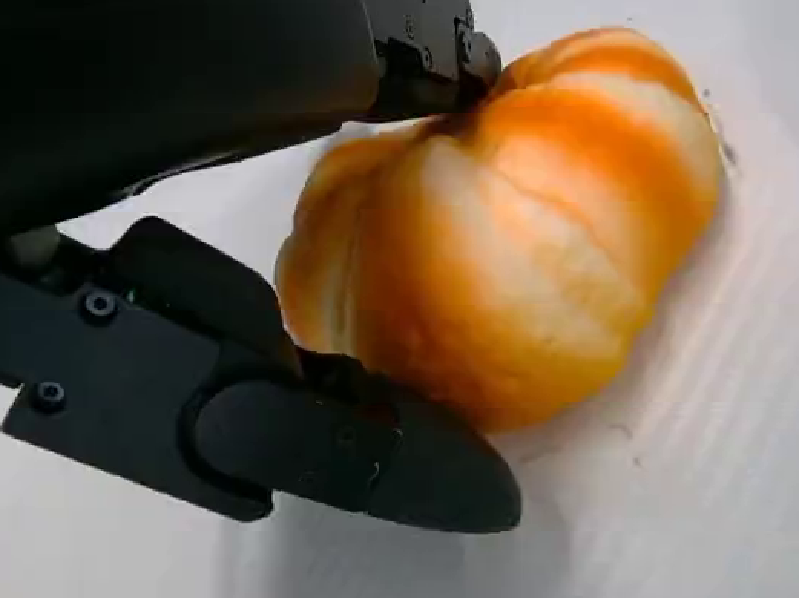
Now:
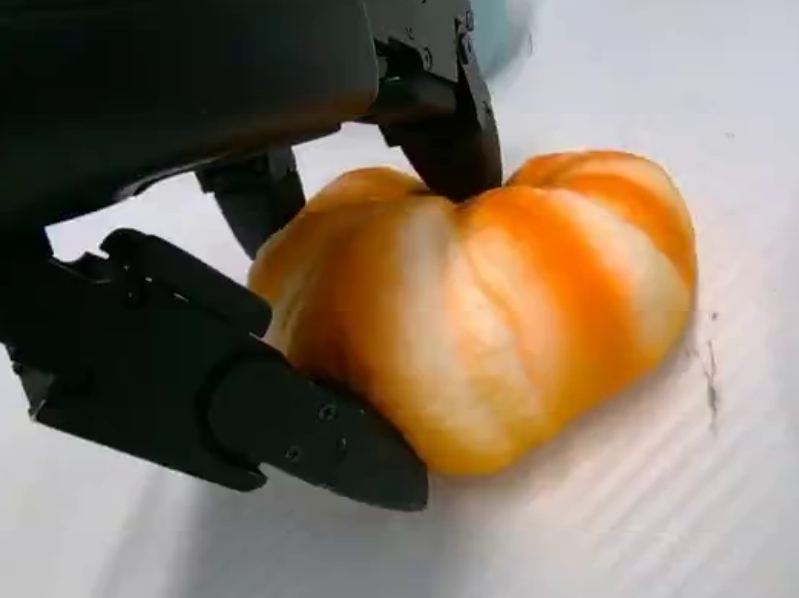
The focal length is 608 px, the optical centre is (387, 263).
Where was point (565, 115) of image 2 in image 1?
out of view
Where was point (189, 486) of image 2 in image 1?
hidden
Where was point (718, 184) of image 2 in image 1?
out of view
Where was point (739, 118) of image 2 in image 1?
out of view
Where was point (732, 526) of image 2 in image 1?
[780, 261]
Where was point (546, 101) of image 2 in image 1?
out of view
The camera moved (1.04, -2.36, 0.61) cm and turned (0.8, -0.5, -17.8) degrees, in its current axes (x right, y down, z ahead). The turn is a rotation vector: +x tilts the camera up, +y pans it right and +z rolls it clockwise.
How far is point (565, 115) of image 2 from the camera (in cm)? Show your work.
In image 1: out of view, so can't triangulate
Depth by eye ~ 20.0 cm
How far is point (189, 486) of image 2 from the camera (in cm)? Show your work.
In image 1: hidden, so can't triangulate
Depth by eye ~ 16.7 cm
